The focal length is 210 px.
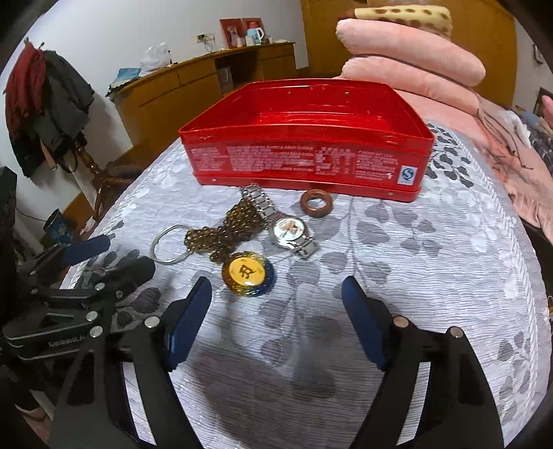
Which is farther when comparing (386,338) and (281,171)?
(281,171)

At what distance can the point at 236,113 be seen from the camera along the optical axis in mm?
294

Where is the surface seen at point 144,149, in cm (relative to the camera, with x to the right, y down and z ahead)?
(-105.4, -61.3, 137.3)

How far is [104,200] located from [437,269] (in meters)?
1.711

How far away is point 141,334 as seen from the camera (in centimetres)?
6.2

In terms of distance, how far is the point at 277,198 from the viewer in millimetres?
199

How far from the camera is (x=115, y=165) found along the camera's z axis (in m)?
1.216

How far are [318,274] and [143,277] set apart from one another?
122 mm

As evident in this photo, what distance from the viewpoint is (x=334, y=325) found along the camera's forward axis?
11.7 centimetres

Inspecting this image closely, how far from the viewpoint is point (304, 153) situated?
169mm

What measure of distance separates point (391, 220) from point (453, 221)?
7.2 centimetres

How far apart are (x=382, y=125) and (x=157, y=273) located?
370 millimetres

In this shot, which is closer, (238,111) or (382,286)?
(382,286)

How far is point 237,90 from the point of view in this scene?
28.6 cm

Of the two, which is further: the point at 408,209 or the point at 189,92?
the point at 189,92

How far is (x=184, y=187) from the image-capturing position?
23.4cm

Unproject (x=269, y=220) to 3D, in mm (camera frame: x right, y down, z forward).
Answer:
(-6, -5, 173)
